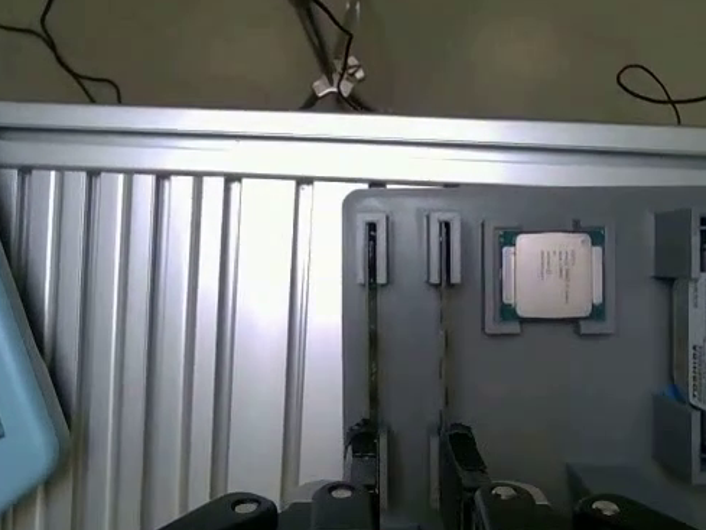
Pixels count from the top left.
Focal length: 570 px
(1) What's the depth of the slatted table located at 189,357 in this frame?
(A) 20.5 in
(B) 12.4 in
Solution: (B) 12.4 in
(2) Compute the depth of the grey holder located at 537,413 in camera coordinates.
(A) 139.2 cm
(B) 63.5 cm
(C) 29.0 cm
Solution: (C) 29.0 cm
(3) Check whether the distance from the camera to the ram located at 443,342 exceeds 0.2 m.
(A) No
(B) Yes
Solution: (B) Yes
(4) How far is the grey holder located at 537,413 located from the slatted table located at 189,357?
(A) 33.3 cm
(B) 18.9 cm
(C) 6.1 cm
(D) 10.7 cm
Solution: (B) 18.9 cm
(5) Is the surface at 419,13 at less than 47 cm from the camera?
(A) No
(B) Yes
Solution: (A) No
